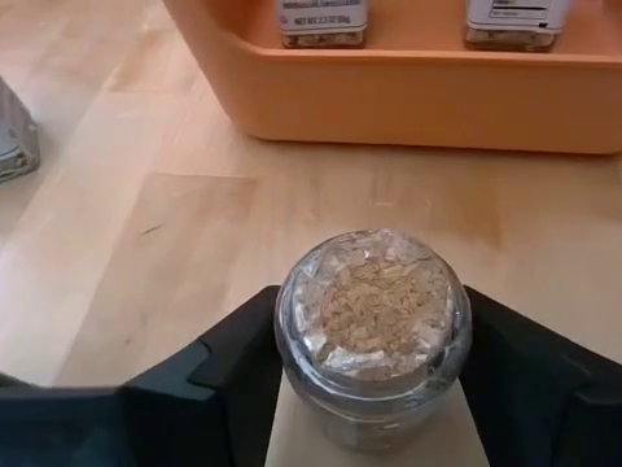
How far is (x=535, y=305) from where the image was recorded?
130mm

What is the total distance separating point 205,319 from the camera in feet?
0.456

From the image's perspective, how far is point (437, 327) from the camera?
73 mm

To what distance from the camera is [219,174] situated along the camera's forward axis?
6.82 inches

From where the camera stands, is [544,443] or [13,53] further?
[13,53]

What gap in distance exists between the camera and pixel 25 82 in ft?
0.729

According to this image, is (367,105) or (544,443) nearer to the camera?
(544,443)

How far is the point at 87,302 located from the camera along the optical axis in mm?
147

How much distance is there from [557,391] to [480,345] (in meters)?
0.024

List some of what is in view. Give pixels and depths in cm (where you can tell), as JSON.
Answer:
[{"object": "clear jar", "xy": [373, 326]}, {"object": "orange tray", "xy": [451, 96], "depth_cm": 13.9}]

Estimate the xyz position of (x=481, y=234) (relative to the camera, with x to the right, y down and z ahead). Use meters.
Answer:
(0.060, 0.000, 0.146)

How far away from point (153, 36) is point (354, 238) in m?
0.206

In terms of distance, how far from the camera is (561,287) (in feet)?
0.434

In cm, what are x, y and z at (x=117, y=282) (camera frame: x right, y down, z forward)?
(-6.9, 1.7, 15.0)

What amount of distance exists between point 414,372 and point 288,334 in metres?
0.024

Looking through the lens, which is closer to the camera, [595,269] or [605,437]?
[605,437]

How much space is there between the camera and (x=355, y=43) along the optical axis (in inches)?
7.99

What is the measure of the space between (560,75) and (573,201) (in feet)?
0.159
